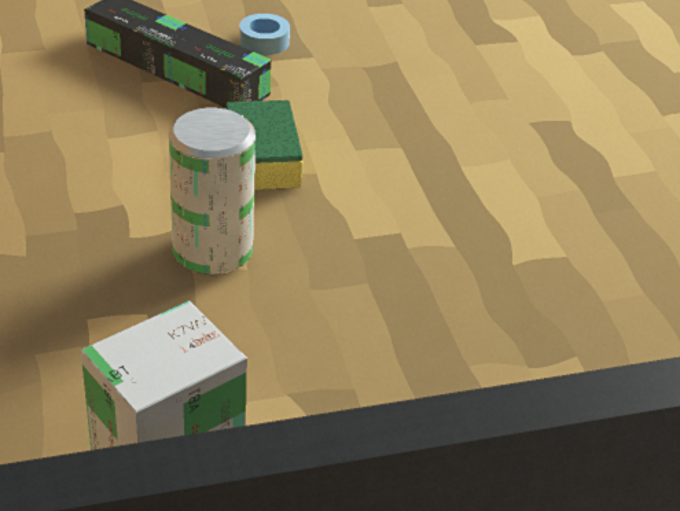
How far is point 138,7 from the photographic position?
49.20 inches

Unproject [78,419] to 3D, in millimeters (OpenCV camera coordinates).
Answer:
(-185, 116, 875)

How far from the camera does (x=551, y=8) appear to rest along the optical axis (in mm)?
1383

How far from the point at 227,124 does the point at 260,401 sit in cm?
21.5

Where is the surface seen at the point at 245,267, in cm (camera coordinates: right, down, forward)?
(-7.7, 0.9, 101.4)

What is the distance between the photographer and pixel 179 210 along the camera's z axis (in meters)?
0.970

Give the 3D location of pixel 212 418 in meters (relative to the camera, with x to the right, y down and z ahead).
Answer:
(-0.078, 0.100, 0.761)

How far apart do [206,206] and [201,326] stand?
8.04 inches

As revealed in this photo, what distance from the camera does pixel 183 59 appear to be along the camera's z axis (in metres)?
1.193

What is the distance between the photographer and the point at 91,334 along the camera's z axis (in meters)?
0.943

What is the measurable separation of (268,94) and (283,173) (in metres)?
0.151

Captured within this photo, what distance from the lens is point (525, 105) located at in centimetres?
122.9

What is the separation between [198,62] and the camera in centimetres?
118.2

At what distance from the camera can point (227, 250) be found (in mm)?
987

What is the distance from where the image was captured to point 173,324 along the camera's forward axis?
76.8 centimetres

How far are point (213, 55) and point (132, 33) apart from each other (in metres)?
0.092
